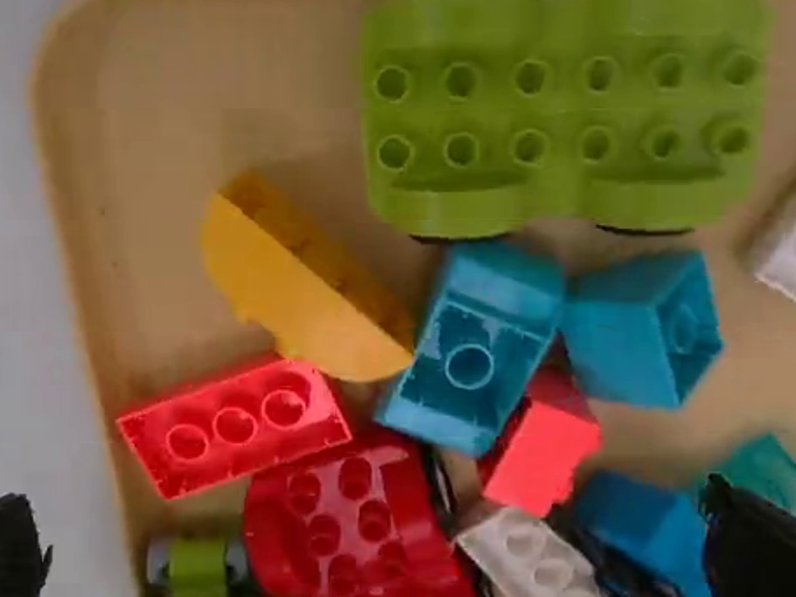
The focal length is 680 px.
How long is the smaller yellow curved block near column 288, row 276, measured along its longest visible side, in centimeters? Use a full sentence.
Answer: In the real world, the longest dimension of the smaller yellow curved block near column 288, row 276 is about 6.2 centimeters.
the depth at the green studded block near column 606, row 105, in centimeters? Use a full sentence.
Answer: In this image, the depth of the green studded block near column 606, row 105 is roughly 16.2 centimeters.
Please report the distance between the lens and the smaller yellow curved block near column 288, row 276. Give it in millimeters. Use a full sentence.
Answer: The camera is separated from the smaller yellow curved block near column 288, row 276 by 168 millimeters.
